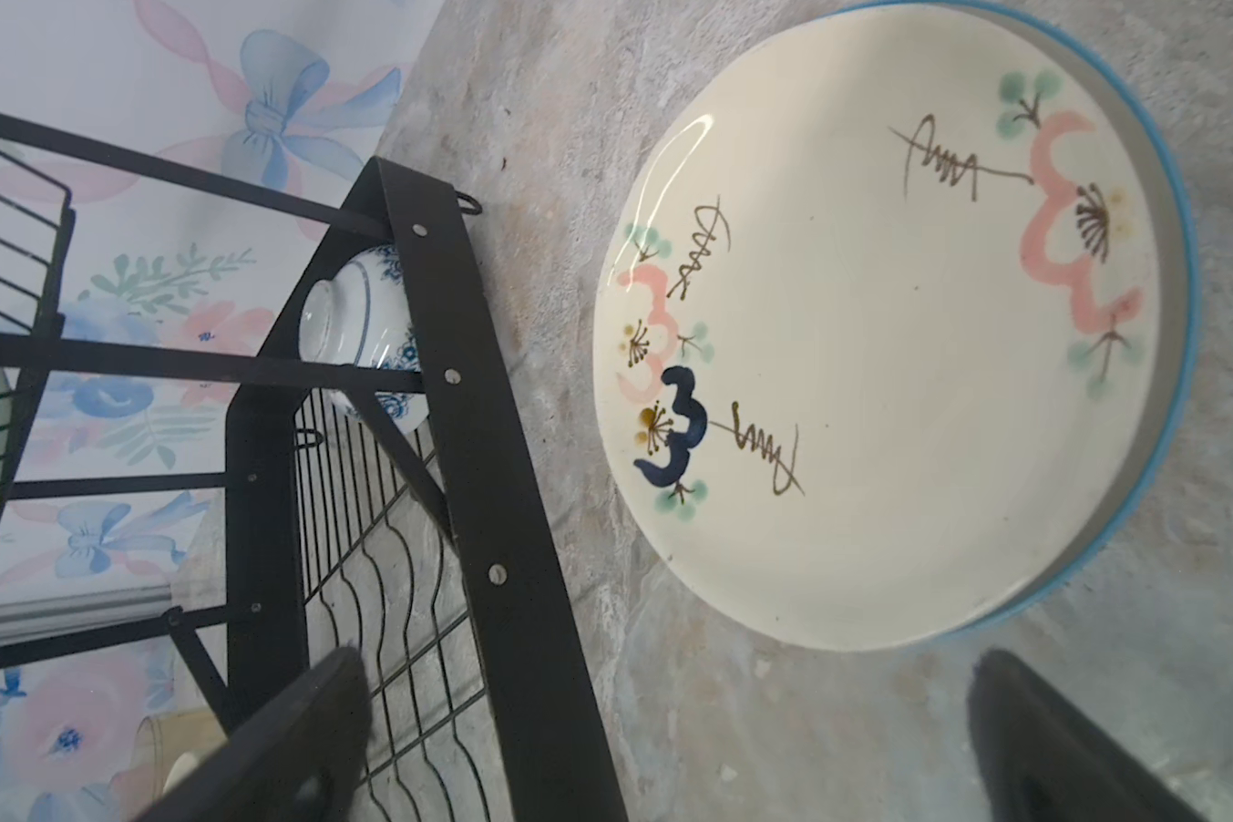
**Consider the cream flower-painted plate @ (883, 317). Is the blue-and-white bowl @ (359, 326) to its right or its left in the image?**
left

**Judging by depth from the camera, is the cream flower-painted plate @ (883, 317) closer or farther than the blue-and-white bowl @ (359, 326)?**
closer

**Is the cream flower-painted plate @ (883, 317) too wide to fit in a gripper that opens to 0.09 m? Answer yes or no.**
Yes

